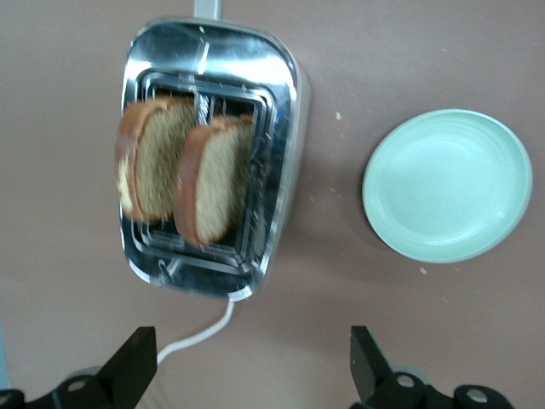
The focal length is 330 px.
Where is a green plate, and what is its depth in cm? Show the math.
Pixel: (447, 189)
Edge pixels: (447, 110), (447, 262)
Span in pixels = 262 - 110 = 152 px
Actual span: about 19.8 cm
Depth = focal length * actual span / span in pixels = 330 * 19.8 / 152 = 43.0 cm
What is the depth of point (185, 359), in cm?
59.0
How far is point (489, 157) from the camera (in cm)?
40.7
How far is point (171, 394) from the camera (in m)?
0.621
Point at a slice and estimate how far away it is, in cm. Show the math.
Pixel: (156, 125)
Edge pixels: (133, 219), (163, 98)
Span in pixels = sqrt((163 - 133)^2 + (219 - 98)^2) = 125 px
Actual span: about 10.2 cm
Depth = focal length * actual span / span in pixels = 330 * 10.2 / 125 = 26.9 cm
